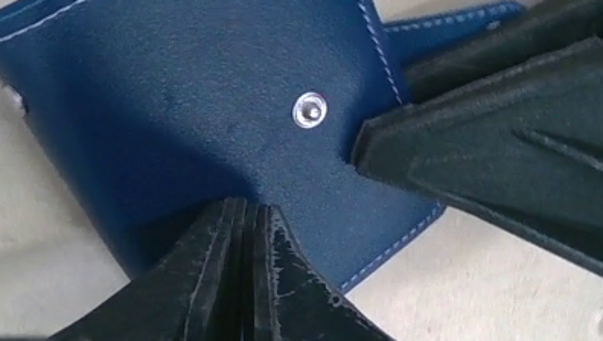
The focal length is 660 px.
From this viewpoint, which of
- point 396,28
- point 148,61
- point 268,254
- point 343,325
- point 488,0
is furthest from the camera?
point 488,0

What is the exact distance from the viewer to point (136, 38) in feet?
0.411

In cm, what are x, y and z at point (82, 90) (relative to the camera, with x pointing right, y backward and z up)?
(-4.2, -12.4, 1.6)

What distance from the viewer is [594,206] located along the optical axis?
15.7 centimetres

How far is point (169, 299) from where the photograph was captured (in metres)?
0.090

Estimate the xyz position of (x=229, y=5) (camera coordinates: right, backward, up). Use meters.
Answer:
(-0.015, -0.132, 0.034)

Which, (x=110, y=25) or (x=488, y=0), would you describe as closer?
(x=110, y=25)

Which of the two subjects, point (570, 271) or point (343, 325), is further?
point (570, 271)

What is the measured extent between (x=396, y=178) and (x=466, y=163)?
0.016 m

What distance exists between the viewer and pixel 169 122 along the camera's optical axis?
135 millimetres

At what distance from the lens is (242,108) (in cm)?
14.2

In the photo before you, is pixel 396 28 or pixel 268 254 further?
pixel 396 28

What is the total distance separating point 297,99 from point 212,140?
2.1 cm

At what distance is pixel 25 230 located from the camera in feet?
0.478

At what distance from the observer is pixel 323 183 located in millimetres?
158

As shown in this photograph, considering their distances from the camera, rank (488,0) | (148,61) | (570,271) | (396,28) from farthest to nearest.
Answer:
(570,271) > (488,0) > (396,28) > (148,61)

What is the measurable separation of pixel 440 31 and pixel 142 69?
0.083m

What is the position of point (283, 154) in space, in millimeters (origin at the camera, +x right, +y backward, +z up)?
(-4, -150, 4)

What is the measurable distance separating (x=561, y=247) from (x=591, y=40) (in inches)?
1.89

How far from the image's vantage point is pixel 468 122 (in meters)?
0.148

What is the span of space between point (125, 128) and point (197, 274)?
0.045 m

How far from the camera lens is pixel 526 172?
154mm
